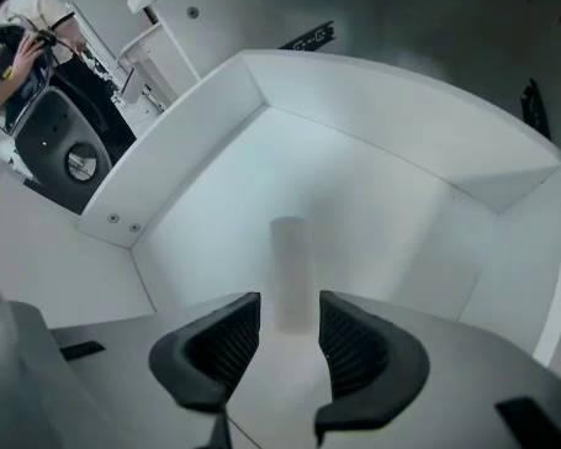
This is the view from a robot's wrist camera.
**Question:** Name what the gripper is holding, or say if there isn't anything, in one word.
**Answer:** Nothing

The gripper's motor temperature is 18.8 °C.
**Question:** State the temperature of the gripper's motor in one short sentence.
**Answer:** The gripper's motor is at 18.8 °C.

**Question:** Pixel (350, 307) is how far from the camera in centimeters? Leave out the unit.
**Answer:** 8.3

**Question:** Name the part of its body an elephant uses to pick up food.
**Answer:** Its trunk

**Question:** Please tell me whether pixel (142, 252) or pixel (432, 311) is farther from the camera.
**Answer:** pixel (142, 252)

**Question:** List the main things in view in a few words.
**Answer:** White drawer, pale cylinder, gripper fingers, partly visible person

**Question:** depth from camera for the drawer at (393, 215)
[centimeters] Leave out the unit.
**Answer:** 15.9

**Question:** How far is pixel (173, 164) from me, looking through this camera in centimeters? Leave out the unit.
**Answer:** 23.0

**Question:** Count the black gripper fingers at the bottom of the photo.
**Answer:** There are two black gripper fingers.

